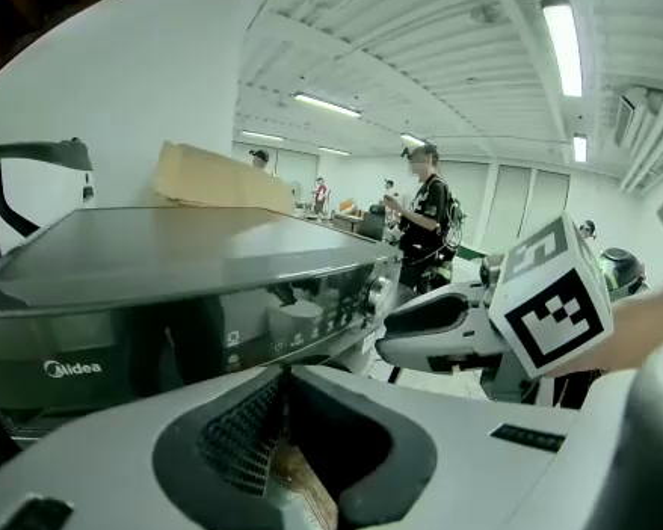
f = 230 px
From the camera, how far is the spot at pixel 260,360? Roughly is fine. Don't use digits.
Twenty-two centimetres.
Pick the farther one: the spot at pixel 144,94 or the spot at pixel 265,67.
The spot at pixel 265,67.
How far from the camera would you say the spot at pixel 177,296 is? Roughly is fine. Don't use digits.
Fourteen centimetres.
Measured from the camera, is the spot at pixel 437,216 farther than the spot at pixel 316,71?
Nope.
How far back from the lens is the spot at pixel 364,65? Roughly is fine. Don't use digits.
Two hundred thirty centimetres.
Length of the straight line joining the spot at pixel 177,296 and the spot at pixel 265,67? Roughly is fine. Don't use digits.
Three hundred sixty-five centimetres.
